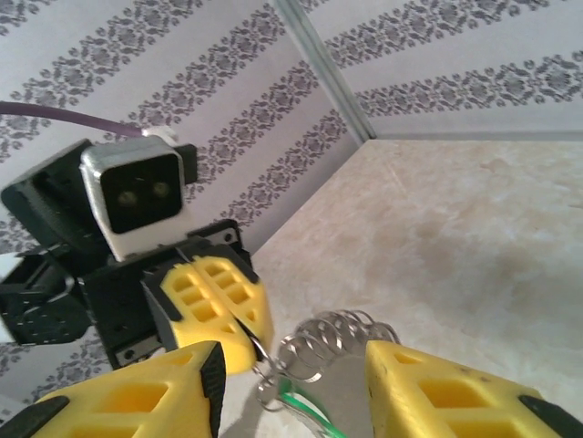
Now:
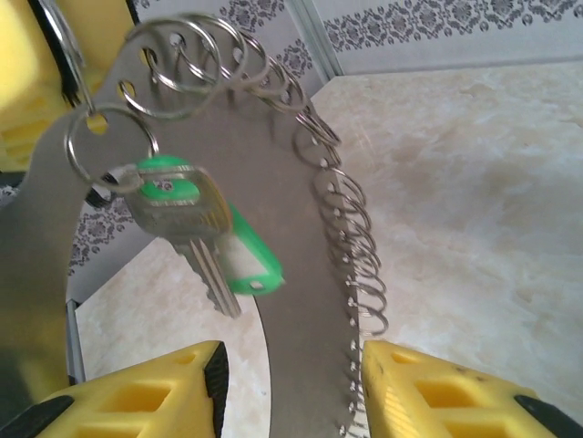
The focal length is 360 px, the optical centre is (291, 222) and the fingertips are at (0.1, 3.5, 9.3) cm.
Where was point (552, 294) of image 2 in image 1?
[551, 387]
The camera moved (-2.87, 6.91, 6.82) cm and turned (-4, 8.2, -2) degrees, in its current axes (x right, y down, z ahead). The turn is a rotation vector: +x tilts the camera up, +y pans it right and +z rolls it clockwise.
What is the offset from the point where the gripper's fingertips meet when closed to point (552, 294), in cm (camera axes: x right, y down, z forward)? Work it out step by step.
Same point in image 1: (551, 387)
Lens distortion: small
With the camera's turn undone = (551, 387) rotated by (4, -8.2, 2) degrees = (469, 352)
Shift in x = 469 − 552 = -83 px
Pixels from centre = 469 − 291 = 178 px
Depth = (focal length × move right − pixels from centre × move ahead) / shift = (360 × (-2.87) − 178 × 6.82) / (-83) = (-1033.2 − 1213.96) / (-83) = -2247.16 / (-83) = 27.1 cm
Right of the camera ≈ 20.0 cm
Down from the camera ≈ 5.4 cm
Offset = (right, down, depth) − fingertips = (20.0, 5.4, 27.1) − (0.1, 3.5, 9.3) = (19.9, 1.9, 17.8) cm
Would closing now pinch that exact spot? no
